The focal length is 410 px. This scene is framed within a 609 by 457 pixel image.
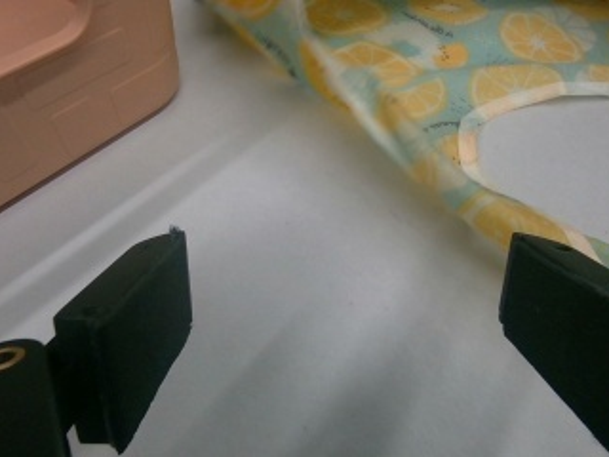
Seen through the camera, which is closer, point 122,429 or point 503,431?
point 122,429

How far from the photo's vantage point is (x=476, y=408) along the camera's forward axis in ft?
0.415

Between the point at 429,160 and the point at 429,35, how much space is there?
0.110 m

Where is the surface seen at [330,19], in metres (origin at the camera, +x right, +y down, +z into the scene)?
(0.015, -0.121, 0.240)

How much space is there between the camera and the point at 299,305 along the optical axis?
0.469 ft

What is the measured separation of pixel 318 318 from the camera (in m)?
0.140

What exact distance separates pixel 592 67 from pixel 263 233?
0.689 ft

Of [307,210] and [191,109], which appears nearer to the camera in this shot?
[307,210]

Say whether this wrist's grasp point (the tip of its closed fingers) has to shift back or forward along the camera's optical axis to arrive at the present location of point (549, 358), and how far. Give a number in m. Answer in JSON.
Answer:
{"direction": "back", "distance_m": 0.033}

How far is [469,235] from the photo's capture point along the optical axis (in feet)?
0.532

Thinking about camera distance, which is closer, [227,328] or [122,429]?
[122,429]

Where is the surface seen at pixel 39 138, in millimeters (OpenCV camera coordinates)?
(-95, -32, 148)

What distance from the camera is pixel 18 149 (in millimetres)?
144

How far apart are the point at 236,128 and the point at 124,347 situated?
138mm

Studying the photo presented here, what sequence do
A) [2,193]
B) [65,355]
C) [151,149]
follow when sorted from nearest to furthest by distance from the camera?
[65,355] → [2,193] → [151,149]

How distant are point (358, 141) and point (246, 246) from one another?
0.241 ft

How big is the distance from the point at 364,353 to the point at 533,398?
0.055 meters

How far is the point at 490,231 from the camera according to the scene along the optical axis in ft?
0.506

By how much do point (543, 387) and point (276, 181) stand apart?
0.120 m

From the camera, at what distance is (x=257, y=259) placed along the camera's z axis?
0.152 meters

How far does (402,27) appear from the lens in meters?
0.240

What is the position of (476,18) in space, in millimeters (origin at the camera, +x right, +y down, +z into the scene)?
(106, -130, 252)

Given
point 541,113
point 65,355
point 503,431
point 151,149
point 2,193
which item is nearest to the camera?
point 65,355

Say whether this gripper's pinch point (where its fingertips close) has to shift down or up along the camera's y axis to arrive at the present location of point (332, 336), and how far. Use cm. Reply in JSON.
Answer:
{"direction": "down", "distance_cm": 2.8}

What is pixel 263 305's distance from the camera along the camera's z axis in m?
0.142

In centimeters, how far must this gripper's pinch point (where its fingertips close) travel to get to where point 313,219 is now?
5.1

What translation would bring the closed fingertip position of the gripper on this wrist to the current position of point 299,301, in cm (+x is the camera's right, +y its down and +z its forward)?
(-1.2, 1.8, 3.0)
